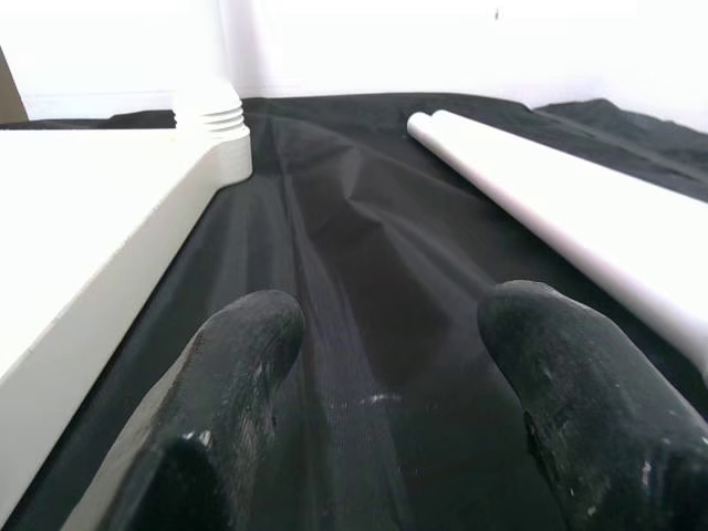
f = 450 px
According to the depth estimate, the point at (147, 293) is 213 mm from the camera.
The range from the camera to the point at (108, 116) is 394 mm.
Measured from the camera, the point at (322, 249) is 255 mm away.
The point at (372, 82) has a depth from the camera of 420 mm.
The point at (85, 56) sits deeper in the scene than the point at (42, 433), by 236 mm.
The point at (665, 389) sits 61 mm from the camera.
